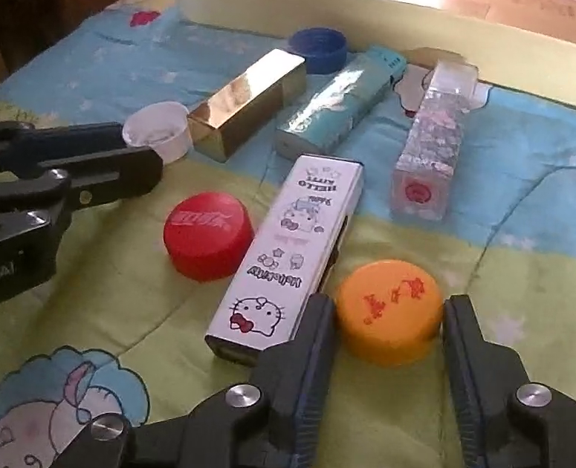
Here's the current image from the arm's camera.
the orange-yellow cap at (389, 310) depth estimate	119mm.
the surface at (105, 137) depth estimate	182mm.
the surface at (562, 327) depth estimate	118mm.
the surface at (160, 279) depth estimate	151mm.
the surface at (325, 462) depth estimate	107mm.
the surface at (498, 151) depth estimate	169mm.
